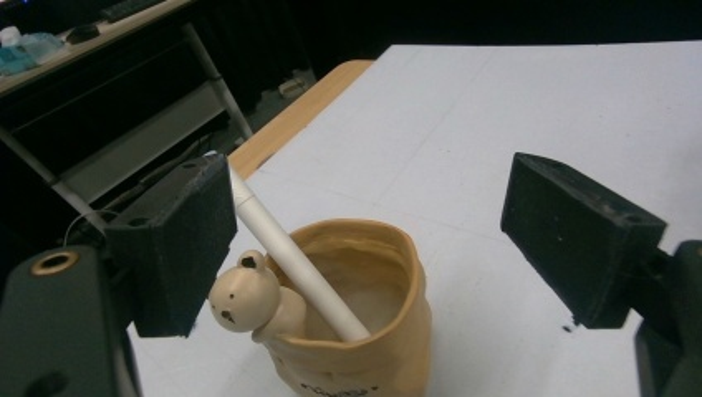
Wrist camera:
Who's closer to the camera, the spot at (432, 123) or the white stick @ (290, 258)? Tell me briefly.
=> It looks like the white stick @ (290, 258) is nearer.
how far apart the white stick @ (290, 258) and the spot at (86, 96)
(Unit: cm) A rough figure will do. Tell me briefly.
=> Roughly 155 centimetres.
depth of the spot at (76, 273)
(Unit: cm) A rough figure will do. Tell me briefly.
=> Depth: 6 centimetres.
Need depth of the spot at (65, 159) from the camera. (Unit: cm) A rough figure will do. Tell me briefly.
=> I'd estimate 131 centimetres.
What's the camera depth reading for the spot at (459, 214) in cm? A rough figure will do. Tell me briefly.
=> I'd say 26 centimetres.
Which is nearer to the camera, would you say: the spot at (328, 136) or the spot at (86, 96)? Tell me briefly.
=> Going with the spot at (328, 136).
Tell me the distance from the viewpoint to the spot at (171, 40). (Unit: cm) A rough figure will do. Tell me briefly.
=> Roughly 150 centimetres from the viewpoint.
